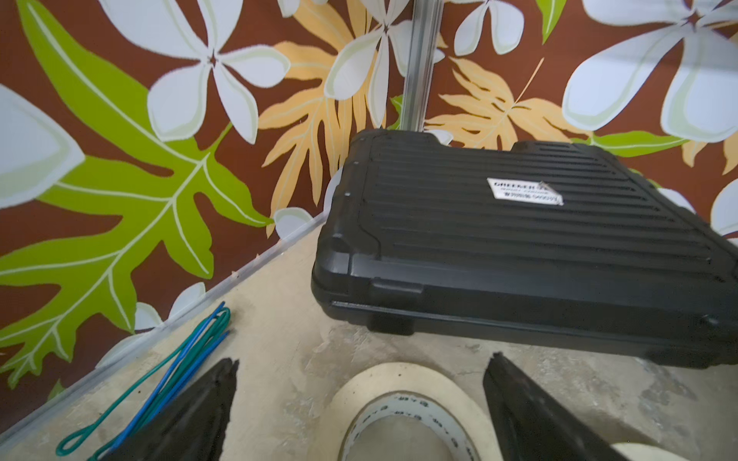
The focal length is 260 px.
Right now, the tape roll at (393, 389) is 8.5 centimetres from the gripper tips.
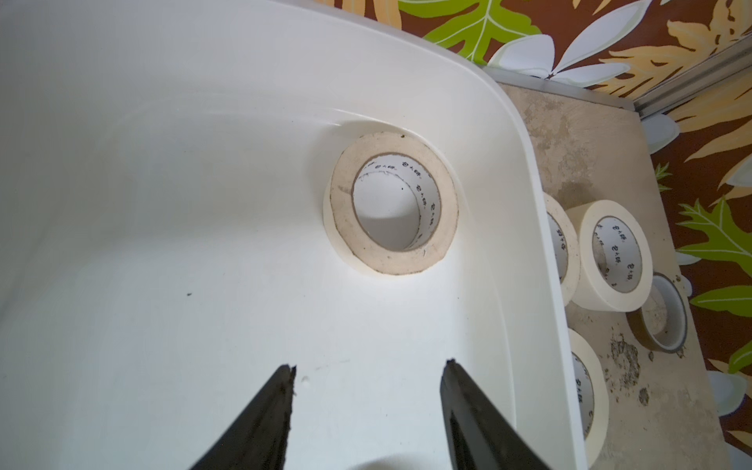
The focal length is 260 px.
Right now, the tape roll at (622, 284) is 35.8 centimetres from the gripper tips.
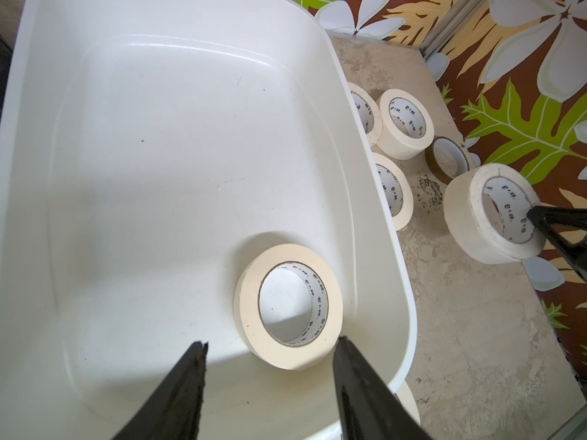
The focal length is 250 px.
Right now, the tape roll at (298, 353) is 16.8 centimetres from the gripper tips.
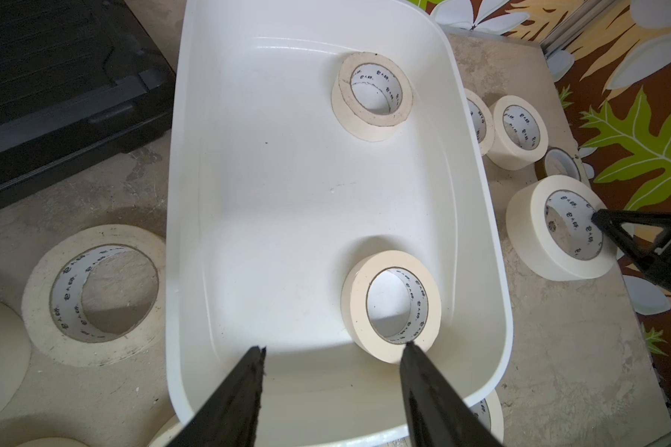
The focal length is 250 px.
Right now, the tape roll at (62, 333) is 26.1 centimetres from the gripper tips.
